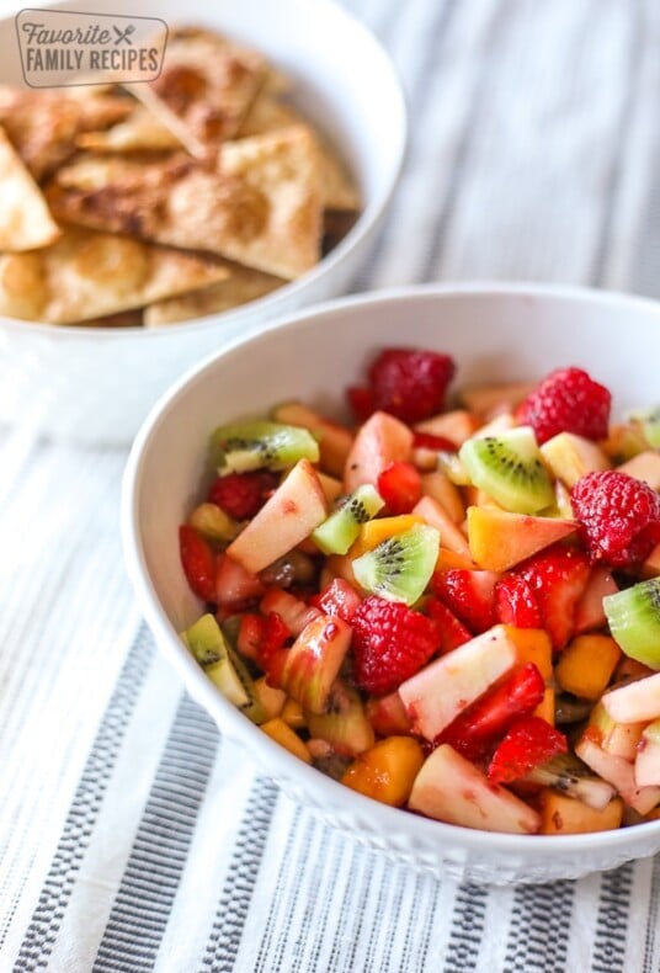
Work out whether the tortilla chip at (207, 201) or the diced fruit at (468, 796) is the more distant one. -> The tortilla chip sits farther back.
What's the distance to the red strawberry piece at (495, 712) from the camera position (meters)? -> About 0.374 m from the camera.
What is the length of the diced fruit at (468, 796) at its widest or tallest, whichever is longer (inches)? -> 1.1 in or so.
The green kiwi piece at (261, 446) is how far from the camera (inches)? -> It's about 16.9 in away.
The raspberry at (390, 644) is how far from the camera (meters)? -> About 0.379 m.
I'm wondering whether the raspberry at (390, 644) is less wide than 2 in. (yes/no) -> Yes.
